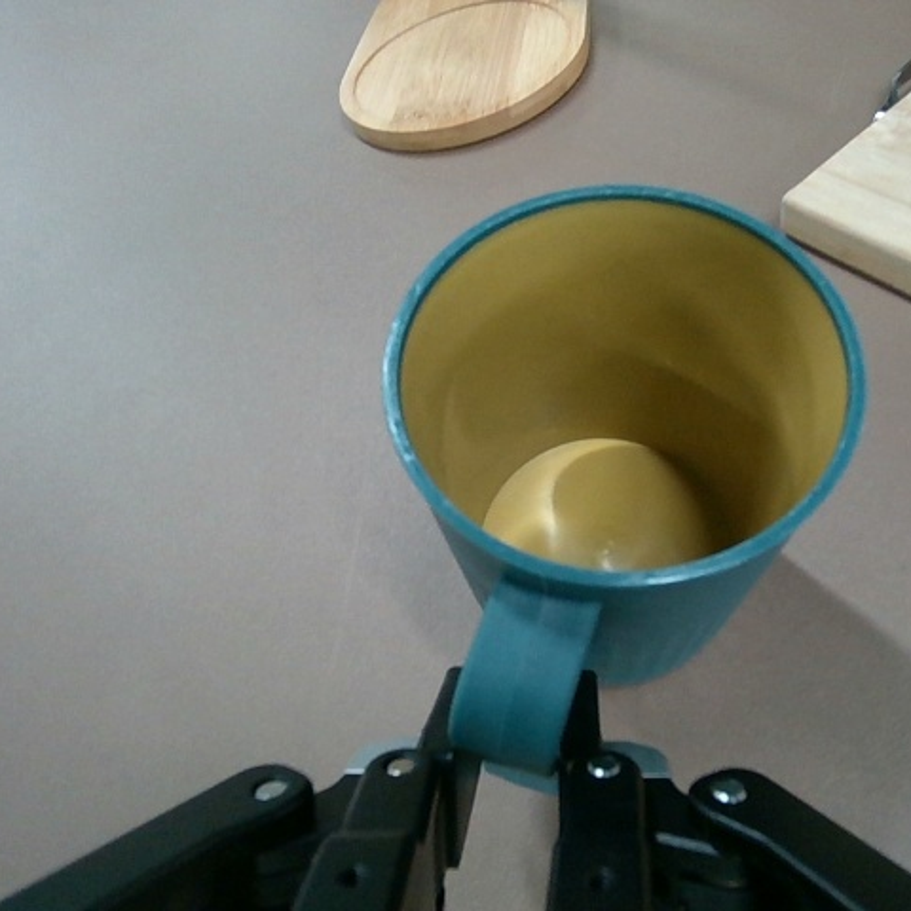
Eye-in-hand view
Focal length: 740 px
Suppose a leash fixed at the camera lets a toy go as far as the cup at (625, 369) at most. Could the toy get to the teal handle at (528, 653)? Yes
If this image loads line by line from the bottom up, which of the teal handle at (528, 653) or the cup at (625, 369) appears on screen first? The teal handle
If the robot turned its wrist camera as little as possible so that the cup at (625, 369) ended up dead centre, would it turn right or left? Right
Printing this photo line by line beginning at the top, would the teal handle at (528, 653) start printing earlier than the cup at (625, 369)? No
